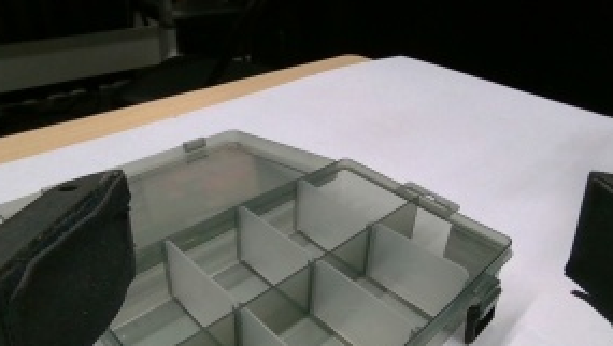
Query: Say which is nearer to the lens: the spot at x=411, y=157 or the box at x=297, y=286. Tell me briefly.
Result: The closer one is the box at x=297, y=286.
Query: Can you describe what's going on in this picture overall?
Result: An open, see-through grey organizer with divided compartments sits on a white surface, with a strip of light wood showing along the table's far edge. Dark gripper fingers come in from the left and right sides of the view. The background beyond the table is mostly dark.
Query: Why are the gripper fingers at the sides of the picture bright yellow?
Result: They aren't yellow; the gripper fingers are black or very dark.
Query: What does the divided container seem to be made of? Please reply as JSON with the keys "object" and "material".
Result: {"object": "divided container", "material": "plastic"}
